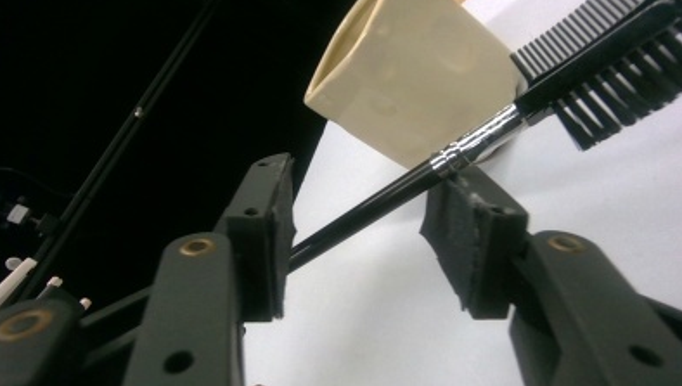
Work out which of the surface at (257, 104) and the cup at (412, 70) is closer to the camera.
Answer: cup at (412, 70)
i need the depth for the small brush at (487, 139)
In m, please. Digits only.
Answer: 0.09
how far away is the surface at (438, 324) from the camera in this shot
In m, please. Digits only.
Answer: 0.20
